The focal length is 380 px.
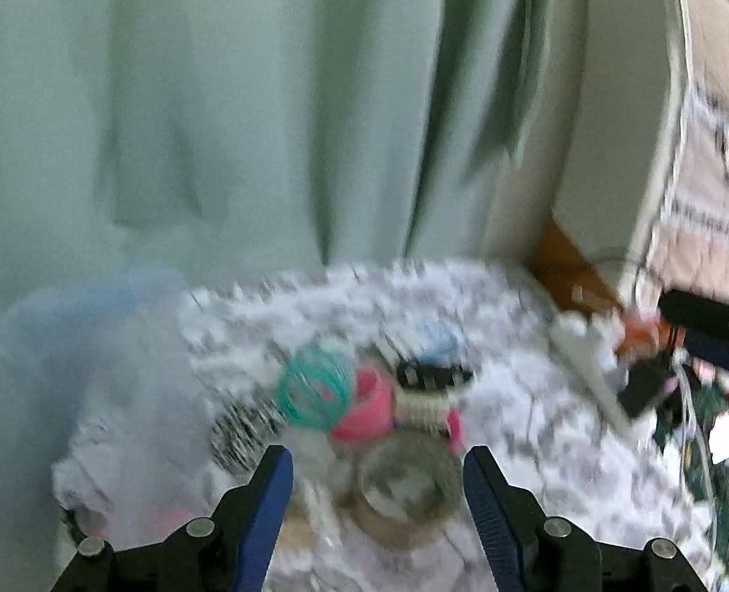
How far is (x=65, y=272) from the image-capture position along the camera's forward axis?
35.8 centimetres

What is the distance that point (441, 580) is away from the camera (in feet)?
0.740

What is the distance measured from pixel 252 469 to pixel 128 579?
0.262 meters

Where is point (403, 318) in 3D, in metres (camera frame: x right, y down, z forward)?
(0.048, 0.028, 0.467)

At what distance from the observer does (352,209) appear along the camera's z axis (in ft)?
1.524

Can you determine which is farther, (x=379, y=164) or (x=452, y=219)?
(x=452, y=219)

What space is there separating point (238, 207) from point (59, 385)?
0.938ft

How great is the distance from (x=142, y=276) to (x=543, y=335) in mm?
449

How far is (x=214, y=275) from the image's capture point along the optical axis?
1.620ft

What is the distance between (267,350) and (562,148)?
1.518 feet

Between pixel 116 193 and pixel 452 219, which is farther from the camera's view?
pixel 452 219

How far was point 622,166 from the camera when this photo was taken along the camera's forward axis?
1.153 feet

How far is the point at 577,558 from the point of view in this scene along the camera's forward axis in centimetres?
5.4

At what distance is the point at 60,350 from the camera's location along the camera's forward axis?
0.917ft

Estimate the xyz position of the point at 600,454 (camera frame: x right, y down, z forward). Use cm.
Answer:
(24.2, 15.2, 31.0)

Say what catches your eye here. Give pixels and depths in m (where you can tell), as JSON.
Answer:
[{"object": "pale green curtain", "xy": [158, 115], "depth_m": 0.332}, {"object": "translucent bluish container", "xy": [33, 427]}, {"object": "pink coil band", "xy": [367, 411]}, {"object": "grey floral cloth", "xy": [533, 427], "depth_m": 0.340}, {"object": "black clip", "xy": [433, 375], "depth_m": 0.332}, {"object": "teal coil band", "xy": [311, 386]}]

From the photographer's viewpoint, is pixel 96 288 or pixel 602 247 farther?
pixel 602 247

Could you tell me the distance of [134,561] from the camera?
59mm
